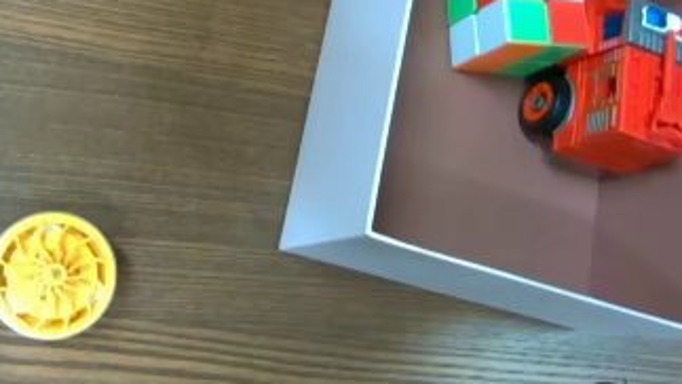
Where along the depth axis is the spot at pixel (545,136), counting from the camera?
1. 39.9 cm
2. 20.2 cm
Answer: 1
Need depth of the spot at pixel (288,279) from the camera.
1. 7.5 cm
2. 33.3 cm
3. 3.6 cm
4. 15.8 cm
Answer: 2
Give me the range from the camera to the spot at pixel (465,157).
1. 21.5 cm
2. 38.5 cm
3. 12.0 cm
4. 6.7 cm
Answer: 2
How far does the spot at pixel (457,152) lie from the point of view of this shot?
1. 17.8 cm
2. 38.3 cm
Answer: 2
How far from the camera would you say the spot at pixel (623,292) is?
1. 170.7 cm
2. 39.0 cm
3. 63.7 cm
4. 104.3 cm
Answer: 2
